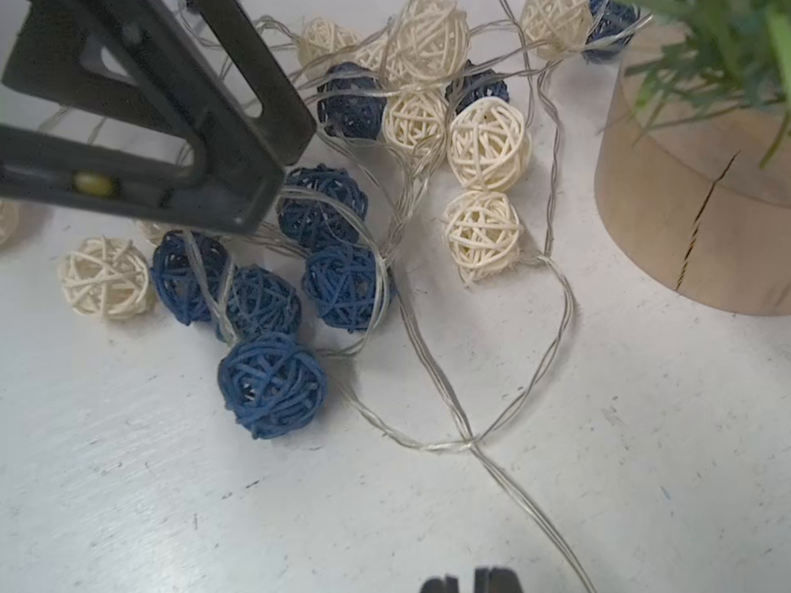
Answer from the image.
**Question:** How far away does the white ball at (488, 146) sit from the point where this was shot? Report lengths in inches.
**Answer:** 8.3 in

**Question:** Does the white ball at (488, 146) fit in 0.72 in of space side to side? Write 1 for yes and 0 for no.
**Answer:** 0

**Question:** How much is the width of the blue ball at (272, 378)? Report lengths in inches.
**Answer:** 1.1 in

**Question:** How far into the scene is the blue ball at (272, 378), counting from the camera? Report lengths in inches.
**Answer:** 6.4 in

**Question:** Say how far the white ball at (488, 146) is from the blue ball at (272, 378). Report lengths in inches.
**Answer:** 4.4 in

